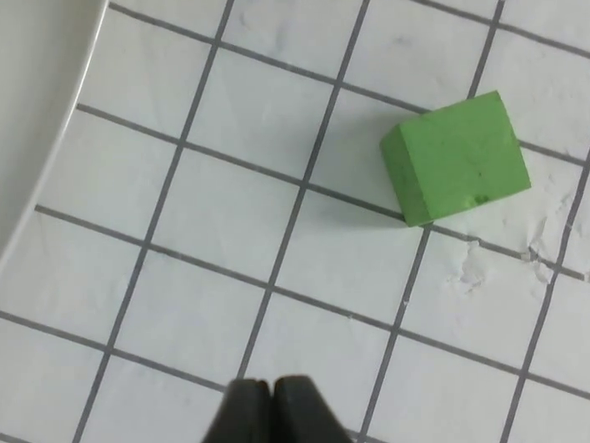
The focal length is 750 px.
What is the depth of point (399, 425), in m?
0.276
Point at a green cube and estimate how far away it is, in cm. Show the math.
Position in the image: (452, 149)
Edges: (390, 180), (516, 138)
Size in the image = √((516 - 390)² + (180 - 138)²) = 133 px
Real size ≈ 4.5 cm
Distance from the camera = focal length × real size / size in the image = 750 × 4.5 / 133 = 25.4 cm
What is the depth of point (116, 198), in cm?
28.3
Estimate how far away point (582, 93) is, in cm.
28.8
